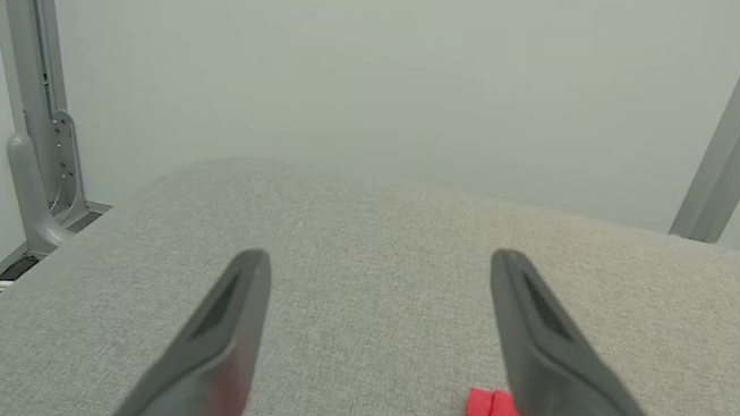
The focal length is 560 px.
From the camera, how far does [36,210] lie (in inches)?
32.48

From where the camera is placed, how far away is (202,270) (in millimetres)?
361

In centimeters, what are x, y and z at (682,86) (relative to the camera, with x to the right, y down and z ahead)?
(40.4, -15.7, 72.2)

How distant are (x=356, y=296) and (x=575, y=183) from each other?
551mm

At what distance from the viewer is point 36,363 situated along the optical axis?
28.1 cm

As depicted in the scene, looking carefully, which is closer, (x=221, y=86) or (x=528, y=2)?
(x=528, y=2)

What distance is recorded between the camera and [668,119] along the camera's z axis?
2.438ft

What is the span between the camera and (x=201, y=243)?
1.288ft

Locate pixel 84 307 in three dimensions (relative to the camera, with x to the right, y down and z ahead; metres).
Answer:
(-0.170, 0.060, 0.323)

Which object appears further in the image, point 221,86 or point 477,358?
point 221,86

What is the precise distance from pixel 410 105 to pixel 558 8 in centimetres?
22.5

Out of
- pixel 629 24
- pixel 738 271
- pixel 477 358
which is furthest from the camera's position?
pixel 629 24

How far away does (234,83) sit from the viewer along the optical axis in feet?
2.718

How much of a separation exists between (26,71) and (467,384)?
0.779 meters

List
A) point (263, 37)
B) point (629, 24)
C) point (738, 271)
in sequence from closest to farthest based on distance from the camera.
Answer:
point (738, 271)
point (629, 24)
point (263, 37)

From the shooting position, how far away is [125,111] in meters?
0.879

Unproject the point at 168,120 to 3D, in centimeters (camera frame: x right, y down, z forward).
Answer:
(-31.7, -13.7, 87.3)

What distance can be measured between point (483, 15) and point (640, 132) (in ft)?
0.873

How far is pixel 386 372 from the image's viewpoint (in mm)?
296

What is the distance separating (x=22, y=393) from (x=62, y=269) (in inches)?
4.72

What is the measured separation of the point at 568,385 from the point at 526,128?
74.4 cm

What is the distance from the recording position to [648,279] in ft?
1.358

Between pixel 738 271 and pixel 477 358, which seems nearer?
pixel 477 358
